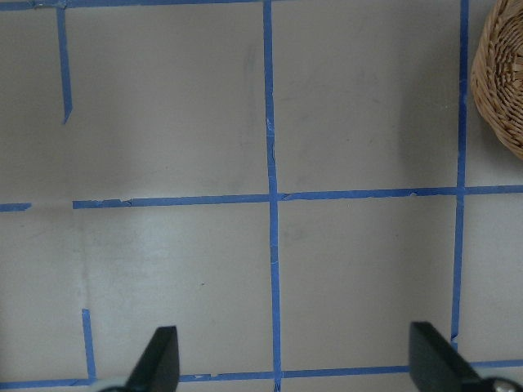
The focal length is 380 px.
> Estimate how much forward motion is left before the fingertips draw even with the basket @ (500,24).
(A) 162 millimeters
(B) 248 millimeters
B
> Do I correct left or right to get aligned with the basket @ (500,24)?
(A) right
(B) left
A
